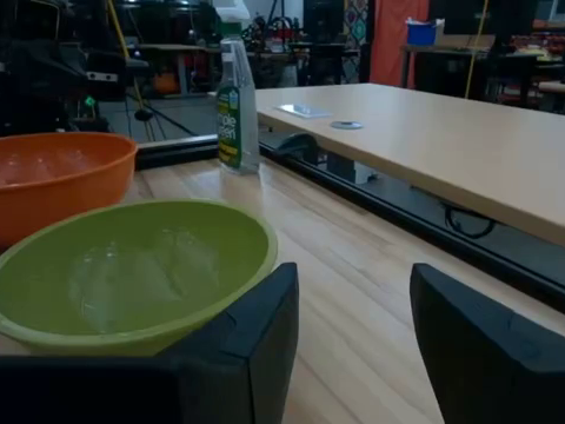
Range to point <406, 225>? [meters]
Point <406, 225> lies at roughly 0.468 m from the camera.

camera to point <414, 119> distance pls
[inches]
Point <414, 119> appears at a camera distance of 36.3 in.

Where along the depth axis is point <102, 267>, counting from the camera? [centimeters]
Point <102, 267> is at a depth of 32.6 cm.

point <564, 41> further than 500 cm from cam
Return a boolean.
False

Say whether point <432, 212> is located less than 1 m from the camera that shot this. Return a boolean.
True

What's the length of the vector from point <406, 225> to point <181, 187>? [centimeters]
The Euclidean distance from point <406, 225> to point <181, 187> measures 34.5 cm.

